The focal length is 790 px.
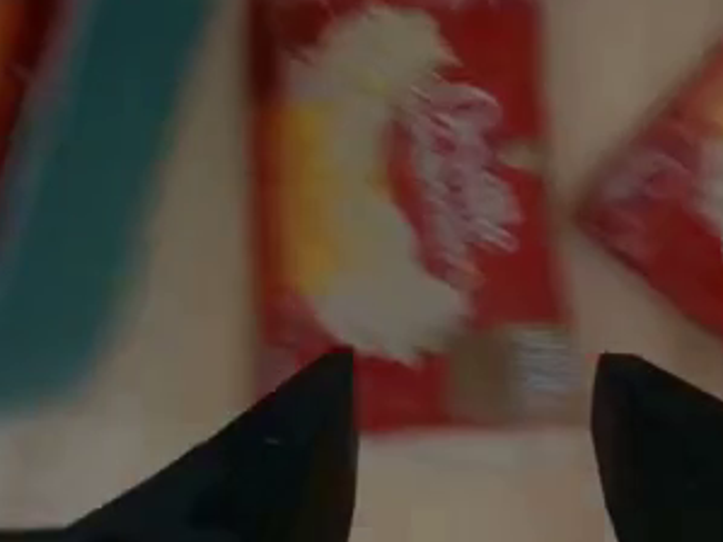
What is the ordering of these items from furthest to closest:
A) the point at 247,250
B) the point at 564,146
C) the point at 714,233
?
the point at 247,250, the point at 564,146, the point at 714,233

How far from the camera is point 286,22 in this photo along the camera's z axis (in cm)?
26.9

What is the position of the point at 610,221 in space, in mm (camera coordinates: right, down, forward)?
(73, -14, 224)

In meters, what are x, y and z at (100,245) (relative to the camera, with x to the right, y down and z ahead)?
(-0.085, -0.008, 0.262)

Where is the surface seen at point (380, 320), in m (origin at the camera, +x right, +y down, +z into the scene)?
(0.006, 0.015, 0.240)

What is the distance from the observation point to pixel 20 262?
0.738 feet

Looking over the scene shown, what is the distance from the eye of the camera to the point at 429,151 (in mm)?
241

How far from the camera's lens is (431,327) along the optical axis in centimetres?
23.4

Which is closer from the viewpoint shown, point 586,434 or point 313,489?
point 313,489

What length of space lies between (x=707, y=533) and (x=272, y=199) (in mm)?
204

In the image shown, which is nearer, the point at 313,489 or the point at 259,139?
the point at 313,489

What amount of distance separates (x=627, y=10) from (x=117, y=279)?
0.19 metres

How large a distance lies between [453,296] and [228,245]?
0.09m

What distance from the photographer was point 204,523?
62 mm

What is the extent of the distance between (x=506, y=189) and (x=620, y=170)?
34 mm

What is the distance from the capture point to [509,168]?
231 mm

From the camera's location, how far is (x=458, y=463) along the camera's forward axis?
239 mm

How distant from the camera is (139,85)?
25.9cm

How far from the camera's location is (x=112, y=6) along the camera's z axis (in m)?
0.24

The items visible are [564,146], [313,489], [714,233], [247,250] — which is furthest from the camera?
[247,250]

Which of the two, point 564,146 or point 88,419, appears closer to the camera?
point 564,146

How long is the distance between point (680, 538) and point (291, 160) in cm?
20.0

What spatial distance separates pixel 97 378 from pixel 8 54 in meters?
0.11
